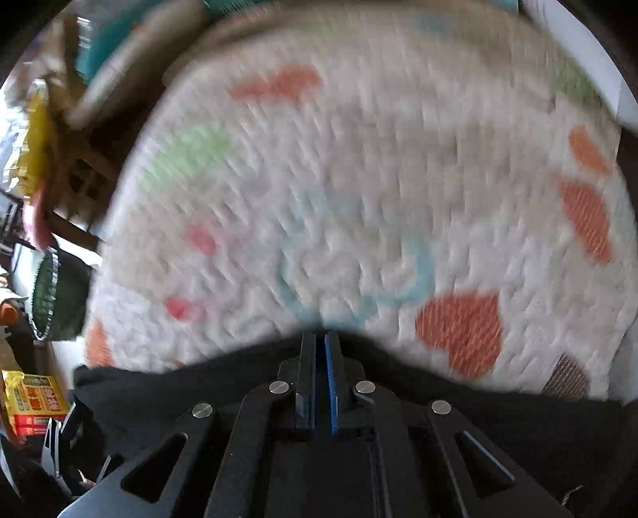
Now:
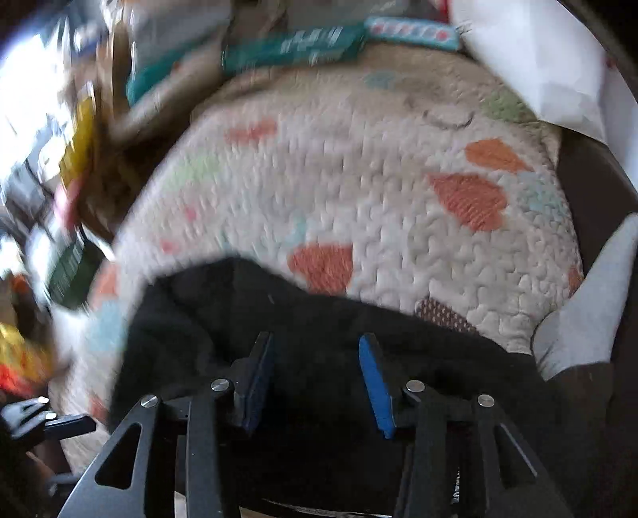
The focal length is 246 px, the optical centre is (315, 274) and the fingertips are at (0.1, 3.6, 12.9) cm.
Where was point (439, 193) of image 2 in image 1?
[569, 208]
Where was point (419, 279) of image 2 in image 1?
[559, 333]
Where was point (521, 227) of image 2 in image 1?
[622, 257]
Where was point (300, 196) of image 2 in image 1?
[405, 200]
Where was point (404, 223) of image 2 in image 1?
[543, 254]
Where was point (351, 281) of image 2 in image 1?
[501, 353]
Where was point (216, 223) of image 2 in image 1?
[260, 257]
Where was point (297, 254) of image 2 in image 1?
[429, 316]
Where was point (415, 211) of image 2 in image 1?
[550, 235]
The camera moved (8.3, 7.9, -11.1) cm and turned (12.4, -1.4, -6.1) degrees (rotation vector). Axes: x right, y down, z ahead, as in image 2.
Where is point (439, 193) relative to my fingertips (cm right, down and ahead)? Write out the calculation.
Match in image 1: (569, 208)
Lens distortion: too large to triangulate
Depth ≈ 22.5 cm
Right of the camera ≈ 13.0 cm
Down from the camera ≈ -8.5 cm
Offset = (right, down, depth) - fingertips = (13.0, -8.5, 22.5) - (0.1, 3.6, 12.9) = (12.9, -12.1, 9.6) cm
Between the fingers? no
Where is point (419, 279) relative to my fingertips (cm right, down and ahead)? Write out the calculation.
Match in image 1: (559, 333)
Lens distortion: too large to triangulate
Depth ≈ 19.9 cm
Right of the camera ≈ 9.0 cm
Down from the camera ≈ 0.4 cm
Offset = (right, down, depth) - fingertips = (9.0, 0.4, 19.9) - (0.1, 3.6, 12.9) = (8.9, -3.2, 7.0) cm
Between the fingers? no
